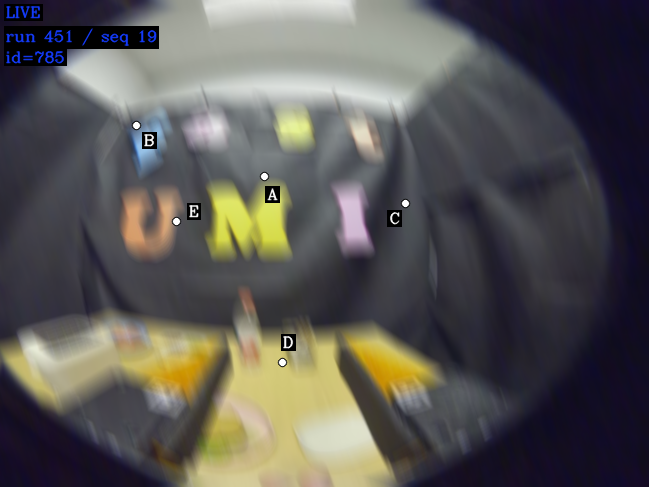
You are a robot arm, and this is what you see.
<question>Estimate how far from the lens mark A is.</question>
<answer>Approximately 94.7 cm.</answer>
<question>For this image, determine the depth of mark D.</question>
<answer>Approximately 52.3 cm.</answer>
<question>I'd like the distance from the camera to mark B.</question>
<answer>Approximately 72.7 cm.</answer>
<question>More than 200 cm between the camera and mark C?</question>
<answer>Nope.</answer>
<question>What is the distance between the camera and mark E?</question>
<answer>Approximately 81.1 cm.</answer>
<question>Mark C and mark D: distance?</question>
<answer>Approximately 98.5 cm.</answer>
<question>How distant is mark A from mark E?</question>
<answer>Approximately 47.6 cm.</answer>
